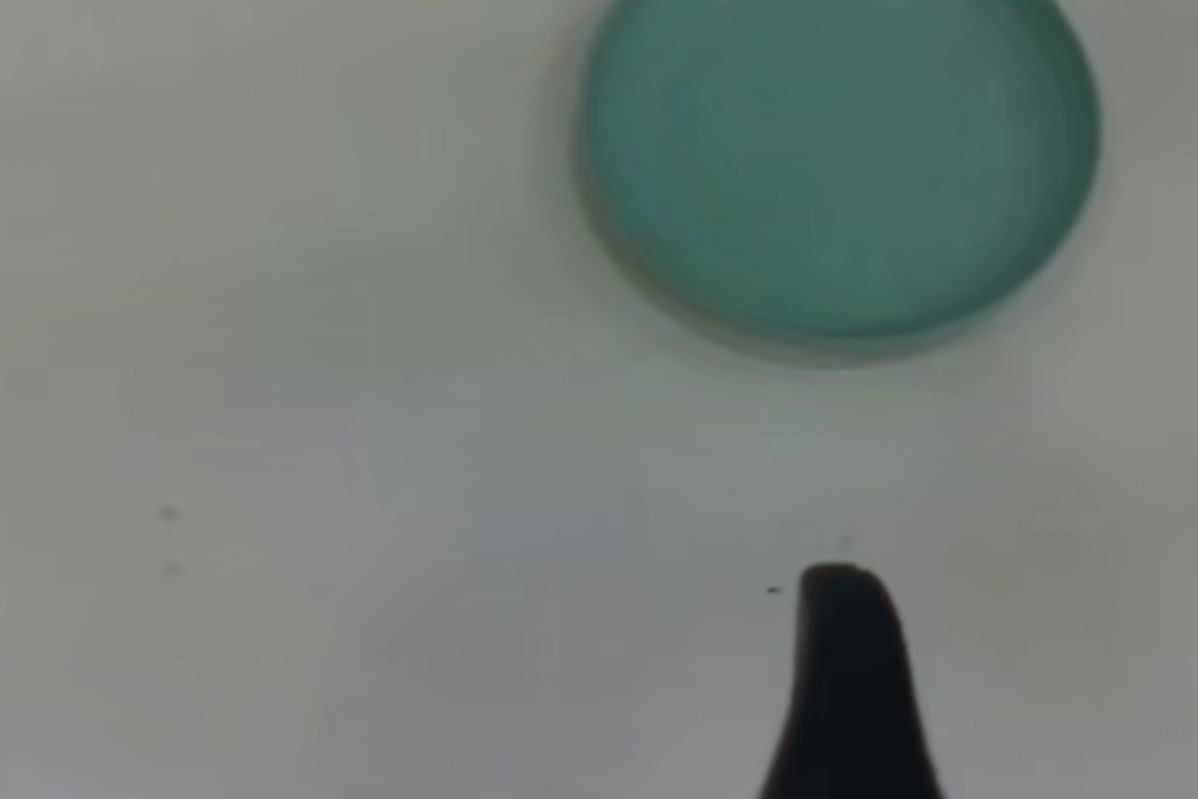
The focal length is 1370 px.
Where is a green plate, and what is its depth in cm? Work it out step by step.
Position in the image: (840, 99)
Edges: (584, 123), (1098, 123)
Apparent size = 1098 - 584 = 514 px
True size ≈ 19.7 cm
Depth = focal length · true size / apparent size = 1370 · 19.7 / 514 = 52.5 cm
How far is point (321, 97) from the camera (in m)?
0.541
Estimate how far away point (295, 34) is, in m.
0.552
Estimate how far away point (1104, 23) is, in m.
0.569
